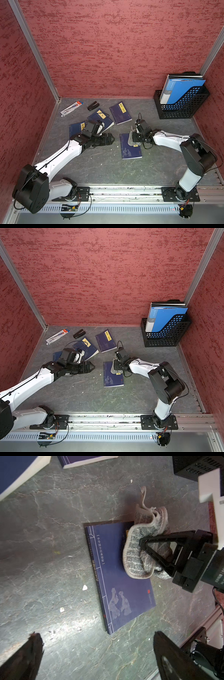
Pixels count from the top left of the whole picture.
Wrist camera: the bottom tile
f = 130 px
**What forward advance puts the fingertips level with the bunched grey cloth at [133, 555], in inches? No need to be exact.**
6 in

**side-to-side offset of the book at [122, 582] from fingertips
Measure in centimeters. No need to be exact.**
right by 5 cm

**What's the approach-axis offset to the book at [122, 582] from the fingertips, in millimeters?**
147 mm

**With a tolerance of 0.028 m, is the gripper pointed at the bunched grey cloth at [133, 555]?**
no

